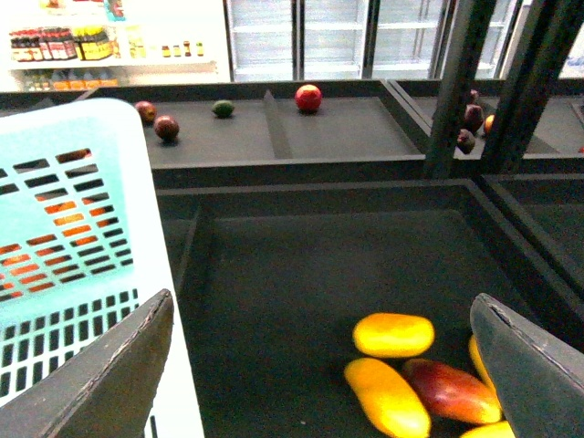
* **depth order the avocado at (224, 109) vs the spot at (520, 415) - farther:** avocado at (224, 109)
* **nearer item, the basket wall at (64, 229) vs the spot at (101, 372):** spot at (101, 372)
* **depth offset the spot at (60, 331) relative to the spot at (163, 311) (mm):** 269
